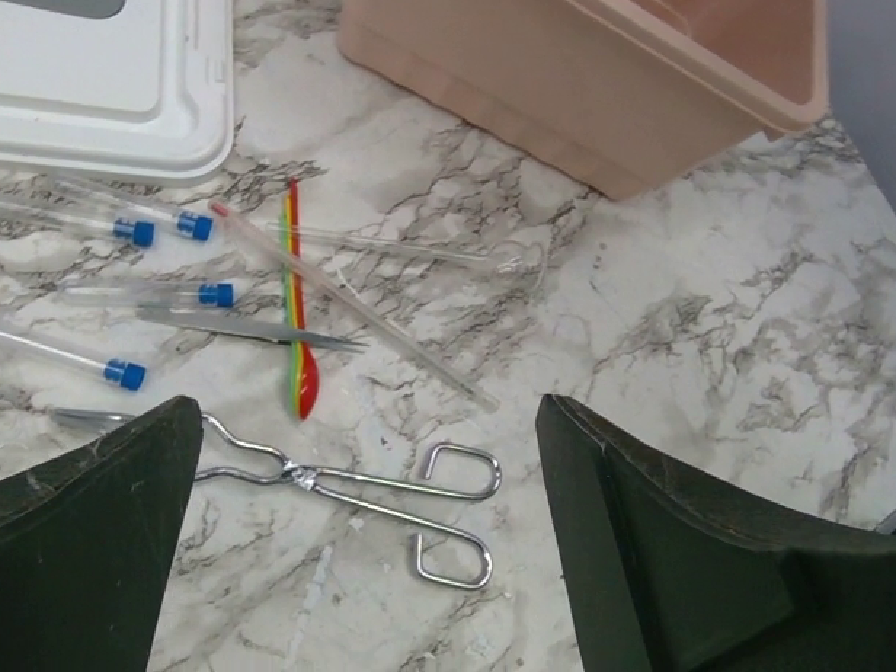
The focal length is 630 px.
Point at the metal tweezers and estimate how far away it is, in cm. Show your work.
Location: (185, 319)
Opposite edges: (137, 311), (365, 346)
Size in pixels = sqrt((365 - 137)^2 + (346 - 311)^2) = 231 px
Actual size ≈ 12.1 cm
Distance = focal length * actual size / size in pixels = 630 * 12.1 / 231 = 33.0 cm
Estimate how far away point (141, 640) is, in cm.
11.3
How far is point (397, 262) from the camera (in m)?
0.39
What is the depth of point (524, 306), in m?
0.41
